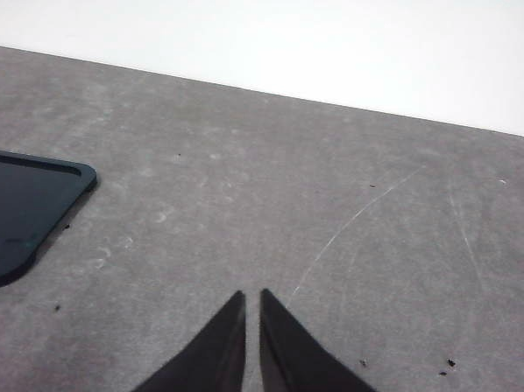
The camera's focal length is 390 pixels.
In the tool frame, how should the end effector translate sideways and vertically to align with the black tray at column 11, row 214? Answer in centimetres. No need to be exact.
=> left: 19 cm; down: 5 cm
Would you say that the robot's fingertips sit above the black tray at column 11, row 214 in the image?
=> no
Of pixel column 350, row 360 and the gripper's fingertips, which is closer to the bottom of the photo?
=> pixel column 350, row 360
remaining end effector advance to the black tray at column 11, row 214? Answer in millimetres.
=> 186 mm
